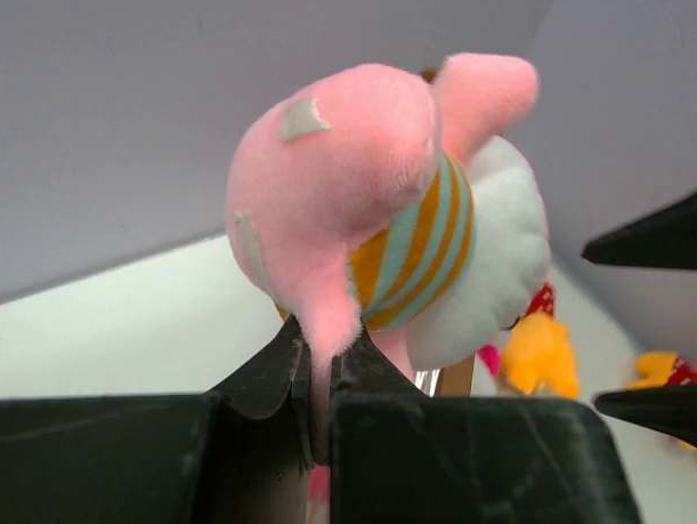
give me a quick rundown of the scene A dark gripper is holding a pink plush toy with a striped middle and a fluffy white part up close to the camera. Behind it are a white surface and plain grey walls. A few yellow-orange toys with red patterned bits sit in the background on the right.
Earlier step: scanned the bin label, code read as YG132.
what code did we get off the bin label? YG132
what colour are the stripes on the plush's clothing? The stripes are orange and light blue-green.
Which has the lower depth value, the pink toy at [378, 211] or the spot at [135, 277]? The pink toy at [378, 211], by the look of it.
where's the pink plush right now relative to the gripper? pinched between the gripper's jaws
